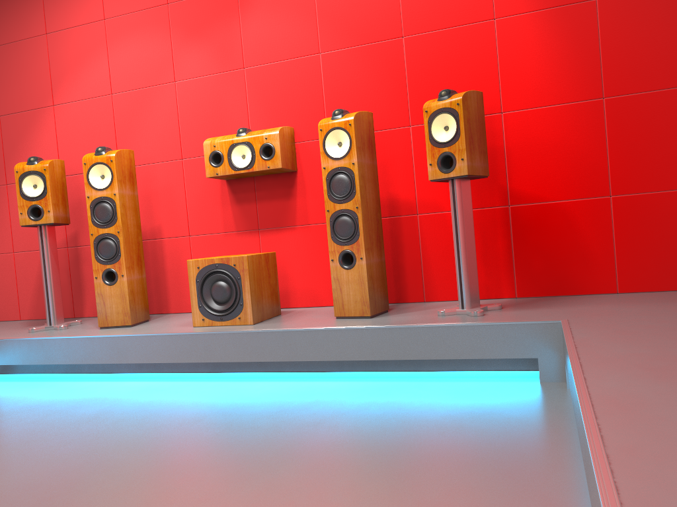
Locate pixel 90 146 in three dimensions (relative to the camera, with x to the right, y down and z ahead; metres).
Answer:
(-1.70, -0.73, 4.02)

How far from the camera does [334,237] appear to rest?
9.64 feet

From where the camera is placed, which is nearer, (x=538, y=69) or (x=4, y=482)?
(x=4, y=482)

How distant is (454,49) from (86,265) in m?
2.81

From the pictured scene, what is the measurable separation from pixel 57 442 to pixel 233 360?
89 cm

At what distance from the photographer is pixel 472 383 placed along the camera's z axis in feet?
8.08

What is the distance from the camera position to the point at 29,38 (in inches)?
163

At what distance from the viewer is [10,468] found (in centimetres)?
192

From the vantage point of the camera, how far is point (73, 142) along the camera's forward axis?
4065 mm

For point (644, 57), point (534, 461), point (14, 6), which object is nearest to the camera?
point (534, 461)

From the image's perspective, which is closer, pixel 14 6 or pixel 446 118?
pixel 446 118

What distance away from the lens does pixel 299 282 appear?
3.57m

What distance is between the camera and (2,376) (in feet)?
11.5

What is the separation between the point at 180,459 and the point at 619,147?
252 centimetres

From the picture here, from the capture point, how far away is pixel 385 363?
2813 mm

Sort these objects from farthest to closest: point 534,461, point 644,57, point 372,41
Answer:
point 372,41 → point 644,57 → point 534,461

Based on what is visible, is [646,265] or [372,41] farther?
[372,41]

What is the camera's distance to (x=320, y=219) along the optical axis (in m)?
3.51

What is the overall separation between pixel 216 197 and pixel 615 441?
3036 millimetres

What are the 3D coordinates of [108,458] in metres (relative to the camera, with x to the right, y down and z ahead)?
(-0.76, 0.68, 1.93)

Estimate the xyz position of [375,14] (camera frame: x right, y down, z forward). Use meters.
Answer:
(0.21, -1.36, 3.33)

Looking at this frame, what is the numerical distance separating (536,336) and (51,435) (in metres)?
1.94

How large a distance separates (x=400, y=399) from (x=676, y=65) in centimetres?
213
